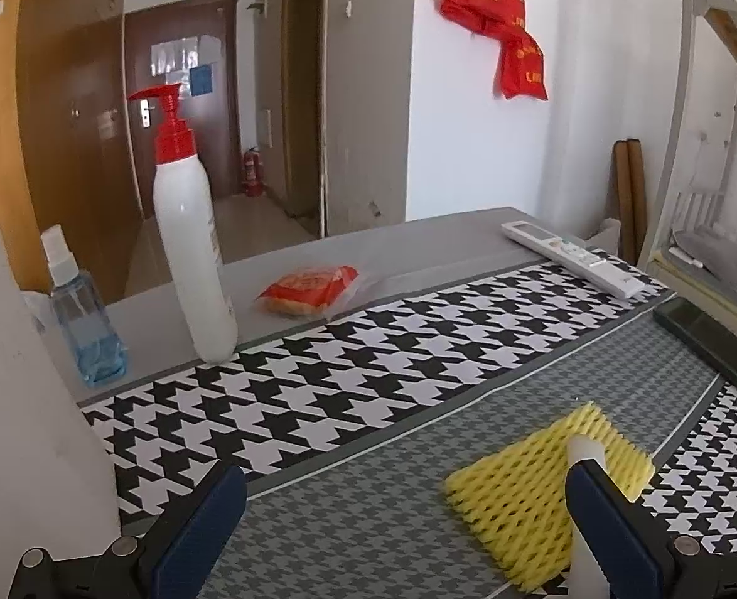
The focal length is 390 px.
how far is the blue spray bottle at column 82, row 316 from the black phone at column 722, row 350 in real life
54.7cm.

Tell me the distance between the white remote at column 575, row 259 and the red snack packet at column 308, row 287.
28.2cm.

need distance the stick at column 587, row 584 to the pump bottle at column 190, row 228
28.6cm.

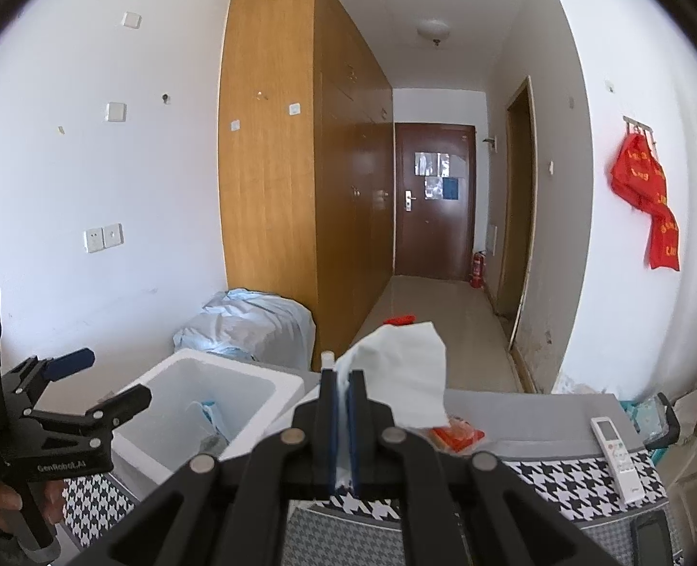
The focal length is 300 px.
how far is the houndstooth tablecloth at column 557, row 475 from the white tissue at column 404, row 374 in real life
38.2cm.

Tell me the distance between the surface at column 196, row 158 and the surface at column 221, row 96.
42.7cm.

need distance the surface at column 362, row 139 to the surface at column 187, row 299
164.2cm.

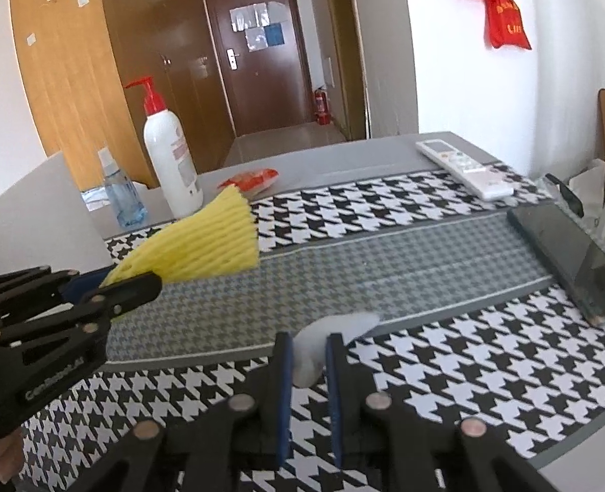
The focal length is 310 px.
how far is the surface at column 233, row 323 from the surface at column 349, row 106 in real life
272.4cm.

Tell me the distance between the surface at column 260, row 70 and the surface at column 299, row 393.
380.2cm.

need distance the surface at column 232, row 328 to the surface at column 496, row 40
148.2cm.

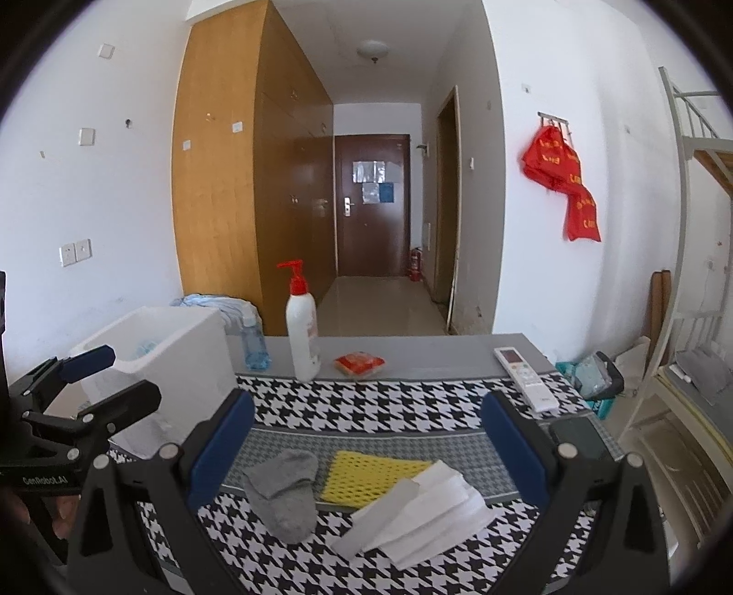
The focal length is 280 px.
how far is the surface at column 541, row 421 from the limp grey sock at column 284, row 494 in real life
35.7cm.

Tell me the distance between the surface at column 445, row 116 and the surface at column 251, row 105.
183.2cm.

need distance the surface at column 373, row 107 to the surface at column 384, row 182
113.8cm.

